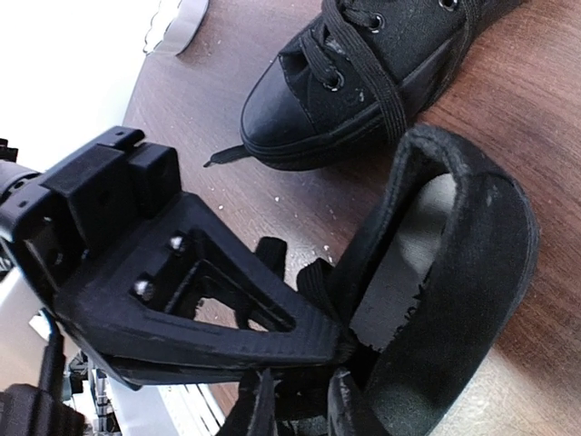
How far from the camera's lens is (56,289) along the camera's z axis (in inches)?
3.06

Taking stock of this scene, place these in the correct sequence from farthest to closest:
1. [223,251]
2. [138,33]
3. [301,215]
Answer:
[138,33], [301,215], [223,251]

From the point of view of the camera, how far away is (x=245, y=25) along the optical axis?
271mm

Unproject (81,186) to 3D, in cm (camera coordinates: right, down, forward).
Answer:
(-6.1, -0.8, 7.3)

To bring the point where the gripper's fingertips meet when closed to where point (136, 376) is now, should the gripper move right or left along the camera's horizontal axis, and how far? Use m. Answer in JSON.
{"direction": "left", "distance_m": 0.059}

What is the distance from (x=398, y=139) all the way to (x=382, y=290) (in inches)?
2.74

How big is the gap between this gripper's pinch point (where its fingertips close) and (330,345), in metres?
0.016

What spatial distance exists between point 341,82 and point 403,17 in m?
0.040

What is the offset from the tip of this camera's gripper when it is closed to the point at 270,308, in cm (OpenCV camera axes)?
(-1.0, -2.3, 1.1)

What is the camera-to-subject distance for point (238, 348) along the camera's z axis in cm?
8.3

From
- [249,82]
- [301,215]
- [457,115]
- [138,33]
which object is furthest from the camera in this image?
[138,33]

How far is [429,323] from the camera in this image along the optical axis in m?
0.082

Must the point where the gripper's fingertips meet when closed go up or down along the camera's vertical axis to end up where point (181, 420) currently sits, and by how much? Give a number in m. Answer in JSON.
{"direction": "down", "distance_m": 0.196}

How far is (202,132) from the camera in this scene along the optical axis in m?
0.304

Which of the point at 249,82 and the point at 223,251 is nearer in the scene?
the point at 223,251

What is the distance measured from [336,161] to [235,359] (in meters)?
0.110

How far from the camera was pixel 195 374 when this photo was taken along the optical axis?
3.52 inches

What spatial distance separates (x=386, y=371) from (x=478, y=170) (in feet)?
0.232

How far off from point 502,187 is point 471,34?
7.9 cm

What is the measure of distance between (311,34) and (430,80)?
0.063 m

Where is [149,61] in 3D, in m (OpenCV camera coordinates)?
(-0.296, -0.314, 0.523)

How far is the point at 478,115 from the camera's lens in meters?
0.121

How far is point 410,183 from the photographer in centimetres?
7.9

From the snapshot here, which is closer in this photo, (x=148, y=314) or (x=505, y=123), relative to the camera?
(x=148, y=314)

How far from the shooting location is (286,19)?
8.88 inches

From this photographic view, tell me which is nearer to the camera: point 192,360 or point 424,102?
point 192,360

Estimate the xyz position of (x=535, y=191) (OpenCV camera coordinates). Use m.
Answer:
(0.101, -0.010, 0.102)
